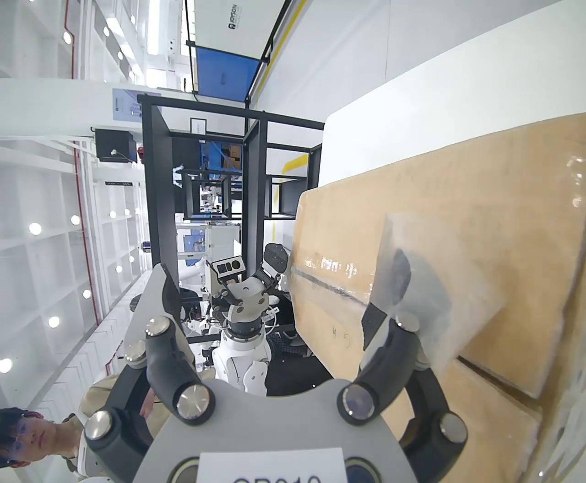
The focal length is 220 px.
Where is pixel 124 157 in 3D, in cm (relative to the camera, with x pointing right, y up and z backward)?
(-263.5, 137.3, -337.2)

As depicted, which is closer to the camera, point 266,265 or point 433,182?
point 433,182

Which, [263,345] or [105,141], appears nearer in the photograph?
[263,345]

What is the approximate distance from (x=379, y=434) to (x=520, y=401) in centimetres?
10.8

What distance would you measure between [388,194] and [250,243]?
32.00 inches

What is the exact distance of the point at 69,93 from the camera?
2834 millimetres

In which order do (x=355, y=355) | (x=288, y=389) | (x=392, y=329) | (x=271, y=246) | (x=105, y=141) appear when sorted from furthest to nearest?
(x=105, y=141), (x=288, y=389), (x=271, y=246), (x=355, y=355), (x=392, y=329)

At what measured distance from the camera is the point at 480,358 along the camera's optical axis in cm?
11.8

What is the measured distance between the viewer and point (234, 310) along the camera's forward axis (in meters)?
0.33

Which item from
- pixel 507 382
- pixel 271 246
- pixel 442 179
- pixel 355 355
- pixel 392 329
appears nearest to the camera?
pixel 392 329

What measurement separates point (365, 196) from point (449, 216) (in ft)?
0.28

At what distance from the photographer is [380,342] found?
0.230ft

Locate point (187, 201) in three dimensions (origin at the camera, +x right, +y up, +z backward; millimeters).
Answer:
(-711, 288, -1516)

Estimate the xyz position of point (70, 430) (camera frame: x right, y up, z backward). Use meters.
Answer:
(-0.763, -0.644, -0.688)

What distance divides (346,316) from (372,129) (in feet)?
1.24

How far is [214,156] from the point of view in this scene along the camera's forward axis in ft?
10.43

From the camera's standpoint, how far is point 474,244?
120mm

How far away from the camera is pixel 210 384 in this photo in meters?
0.06

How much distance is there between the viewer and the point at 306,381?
0.90 metres

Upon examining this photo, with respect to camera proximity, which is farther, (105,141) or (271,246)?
(105,141)

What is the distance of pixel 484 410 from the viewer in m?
0.12

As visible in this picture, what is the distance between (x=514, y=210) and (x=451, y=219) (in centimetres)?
3.3

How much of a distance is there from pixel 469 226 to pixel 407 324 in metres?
0.09
